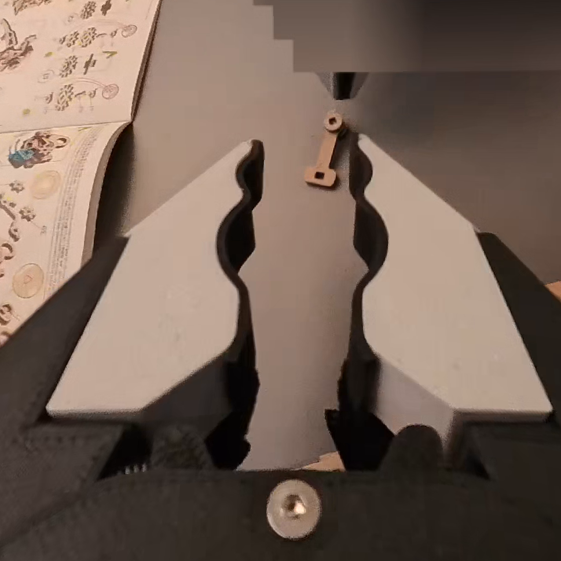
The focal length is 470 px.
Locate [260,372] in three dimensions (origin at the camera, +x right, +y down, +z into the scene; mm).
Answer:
(-7, 32, 191)

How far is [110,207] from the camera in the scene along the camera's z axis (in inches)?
9.06

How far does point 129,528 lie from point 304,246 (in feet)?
0.50

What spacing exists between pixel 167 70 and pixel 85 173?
0.254 feet

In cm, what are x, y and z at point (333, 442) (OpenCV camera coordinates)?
(2.0, 5.3, 17.7)

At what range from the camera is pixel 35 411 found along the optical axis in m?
0.07

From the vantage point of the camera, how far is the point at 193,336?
3.09 inches

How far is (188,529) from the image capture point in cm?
5.6

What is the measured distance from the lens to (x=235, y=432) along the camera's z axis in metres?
0.19

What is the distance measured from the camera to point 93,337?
0.260 feet

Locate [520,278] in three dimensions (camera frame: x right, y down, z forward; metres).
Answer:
(0.043, -0.001, 0.083)

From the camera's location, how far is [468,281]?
0.272 feet

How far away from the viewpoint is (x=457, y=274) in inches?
3.32

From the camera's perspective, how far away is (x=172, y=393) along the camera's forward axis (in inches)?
2.82
